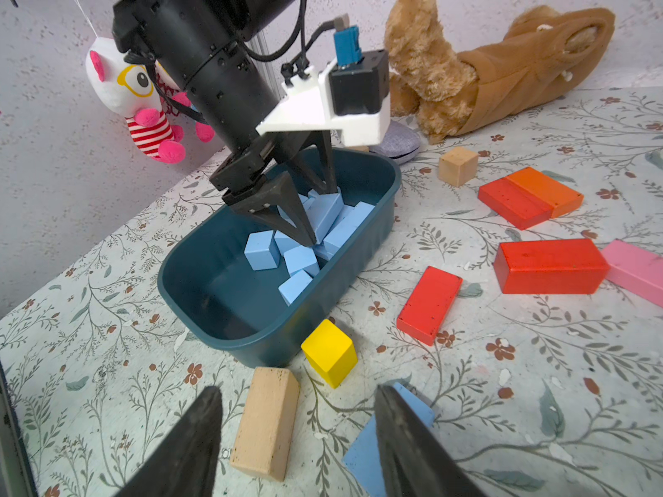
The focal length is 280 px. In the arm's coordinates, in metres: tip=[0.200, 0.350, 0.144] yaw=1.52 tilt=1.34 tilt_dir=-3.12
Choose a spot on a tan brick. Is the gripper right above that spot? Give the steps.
Tan brick: pixel (266, 423)
Going straight down, the gripper lands at: (359, 484)
Gap right in the image ≈ -0.055 m
Gap up in the image ≈ 0.030 m
Image right, in the arm's axes = (cos(yaw), sin(yaw)) = (cos(1.52), sin(1.52)) = (0.051, 0.999)
Image up, in the arm's axes = (-sin(yaw), cos(yaw)) = (-0.999, 0.051)
Move = gap right × image right + gap up × image up = -0.055 × (0.051, 0.999) + 0.030 × (-0.999, 0.051) = (-0.033, -0.053) m
New position = tip + move = (0.200, 0.350) + (-0.033, -0.053) = (0.167, 0.297) m
Distance to move = √((-0.033)² + (-0.053)²) = 0.062 m
Lined up (within 0.02 m)? 0.062 ≥ 0.02, so no
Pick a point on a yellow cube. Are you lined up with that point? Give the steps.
Yellow cube: pixel (328, 352)
Going straight down, the gripper lands at: (359, 484)
Gap right in the image ≈ -0.009 m
Gap up in the image ≈ 0.071 m
Image right, in the arm's axes = (cos(yaw), sin(yaw)) = (cos(1.52), sin(1.52)) = (0.051, 0.999)
Image up, in the arm's axes = (-sin(yaw), cos(yaw)) = (-0.999, 0.051)
Move = gap right × image right + gap up × image up = -0.009 × (0.051, 0.999) + 0.071 × (-0.999, 0.051) = (-0.071, -0.005) m
New position = tip + move = (0.200, 0.350) + (-0.071, -0.005) = (0.129, 0.345) m
Distance to move = √((-0.071)² + (-0.005)²) = 0.071 m
Lined up (within 0.02 m)? 0.071 ≥ 0.02, so no
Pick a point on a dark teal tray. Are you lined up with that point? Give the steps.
Dark teal tray: pixel (205, 297)
Going straight down, the gripper lands at: (359, 484)
Gap right in the image ≈ -0.145 m
Gap up in the image ≈ 0.161 m
Image right, in the arm's axes = (cos(yaw), sin(yaw)) = (cos(1.52), sin(1.52)) = (0.051, 0.999)
Image up, in the arm's axes = (-sin(yaw), cos(yaw)) = (-0.999, 0.051)
Move = gap right × image right + gap up × image up = -0.145 × (0.051, 0.999) + 0.161 × (-0.999, 0.051) = (-0.168, -0.137) m
New position = tip + move = (0.200, 0.350) + (-0.168, -0.137) = (0.032, 0.213) m
Distance to move = √((-0.168)² + (-0.137)²) = 0.217 m
Lined up (within 0.02 m)? 0.217 ≥ 0.02, so no
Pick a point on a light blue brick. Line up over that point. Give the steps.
Light blue brick: pixel (324, 211)
Going straight down, the gripper lands at: (359, 484)
Gap right in the image ≈ 0.004 m
Gap up in the image ≈ 0.195 m
Image right, in the arm's axes = (cos(yaw), sin(yaw)) = (cos(1.52), sin(1.52)) = (0.051, 0.999)
Image up, in the arm's axes = (-sin(yaw), cos(yaw)) = (-0.999, 0.051)
Move = gap right × image right + gap up × image up = 0.004 × (0.051, 0.999) + 0.195 × (-0.999, 0.051) = (-0.195, 0.014) m
New position = tip + move = (0.200, 0.350) + (-0.195, 0.014) = (0.005, 0.364) m
Distance to move = √((-0.195)² + 0.014²) = 0.196 m
Lined up already (within 0.02 m)? 0.196 ≥ 0.02, so no
